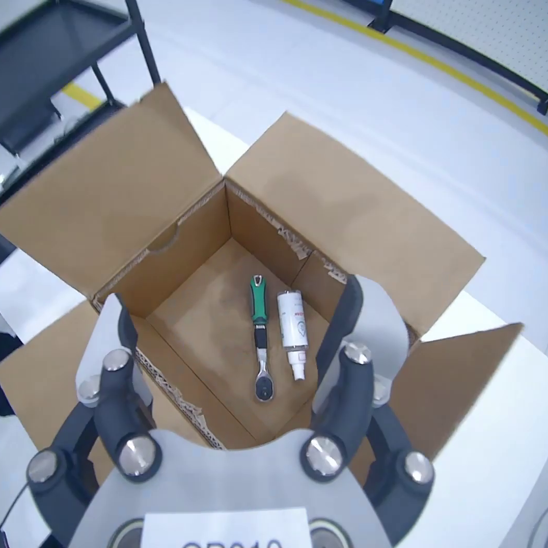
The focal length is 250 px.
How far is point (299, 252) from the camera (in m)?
0.314
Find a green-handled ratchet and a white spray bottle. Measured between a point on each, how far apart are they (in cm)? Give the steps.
Green-handled ratchet: at (259, 337), depth ≈ 39.9 cm
White spray bottle: at (292, 326), depth ≈ 38.6 cm
Offset across the image ≈ 5.4 cm
Depth offset = 39.9 − 38.6 = 1.3 cm
Straight-line distance = √(offset across the image² + depth offset²) = √(5.4² + 1.3²) = 5.6 cm
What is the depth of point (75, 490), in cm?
6.2
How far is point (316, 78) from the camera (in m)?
1.464
